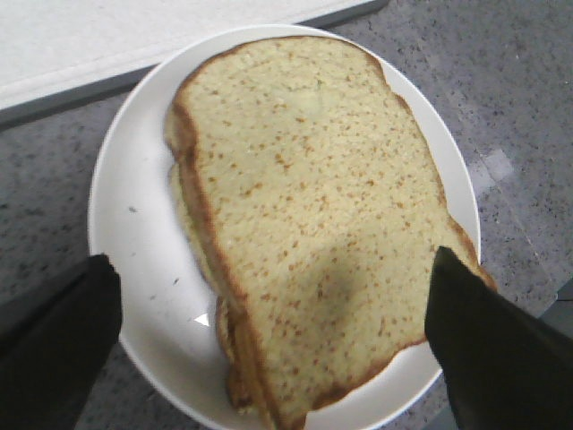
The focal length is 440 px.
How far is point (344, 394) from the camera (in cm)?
15.1
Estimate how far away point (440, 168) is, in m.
0.234
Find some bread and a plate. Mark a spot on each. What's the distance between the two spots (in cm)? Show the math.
Bread: at (309, 184), depth ≈ 16.4 cm
Plate: at (167, 338), depth ≈ 17.0 cm
Gap in the image plane ≈ 8.0 cm
Depth gap = 17.0 - 16.4 = 0.6 cm
Distance = √(gap in the image plane² + depth gap²) = √(8.0² + 0.6²) = 8.0 cm
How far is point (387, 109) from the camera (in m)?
0.194
